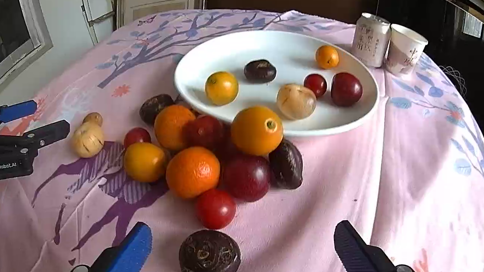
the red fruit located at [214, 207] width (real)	1.2 inches
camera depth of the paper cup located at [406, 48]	10.7 inches
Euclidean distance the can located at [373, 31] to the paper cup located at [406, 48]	2.5 inches
